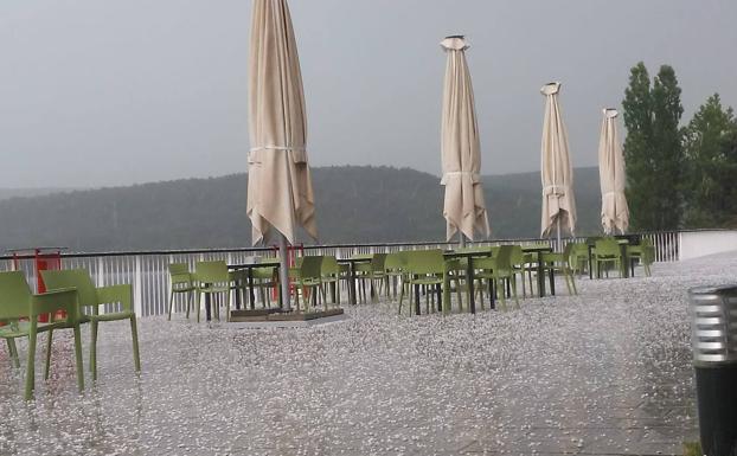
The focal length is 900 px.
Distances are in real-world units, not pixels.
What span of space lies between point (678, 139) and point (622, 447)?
144 feet

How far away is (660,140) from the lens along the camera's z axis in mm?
44469

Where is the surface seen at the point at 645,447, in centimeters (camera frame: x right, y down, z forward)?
(101, 80, 329)

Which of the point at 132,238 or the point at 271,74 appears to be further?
the point at 132,238

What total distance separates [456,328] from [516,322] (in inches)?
25.4

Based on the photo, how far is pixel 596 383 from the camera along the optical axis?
15.6ft

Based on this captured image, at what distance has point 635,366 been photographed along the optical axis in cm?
528

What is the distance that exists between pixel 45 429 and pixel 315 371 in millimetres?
1956

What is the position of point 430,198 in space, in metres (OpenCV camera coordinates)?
(4.62, -2.20, 67.06)

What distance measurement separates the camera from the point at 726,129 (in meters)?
52.0

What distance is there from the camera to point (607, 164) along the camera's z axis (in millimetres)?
18750

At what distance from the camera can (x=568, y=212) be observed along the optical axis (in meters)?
15.7

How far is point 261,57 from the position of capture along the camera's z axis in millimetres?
9031

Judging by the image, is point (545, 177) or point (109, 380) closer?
point (109, 380)

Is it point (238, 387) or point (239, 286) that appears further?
point (239, 286)

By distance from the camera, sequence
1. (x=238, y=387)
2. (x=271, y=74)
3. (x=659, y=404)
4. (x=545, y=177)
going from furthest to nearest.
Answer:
(x=545, y=177) → (x=271, y=74) → (x=238, y=387) → (x=659, y=404)

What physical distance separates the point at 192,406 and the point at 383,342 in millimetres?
2738

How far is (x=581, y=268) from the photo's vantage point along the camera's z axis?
17.3m

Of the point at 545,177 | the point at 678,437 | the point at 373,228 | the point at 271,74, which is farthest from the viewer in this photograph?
the point at 373,228

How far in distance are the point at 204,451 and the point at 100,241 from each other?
64281 millimetres

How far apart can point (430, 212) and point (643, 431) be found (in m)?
62.3

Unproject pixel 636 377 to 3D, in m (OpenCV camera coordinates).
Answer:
(1.45, 0.81, 4.89)

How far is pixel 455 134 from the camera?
11.8 m
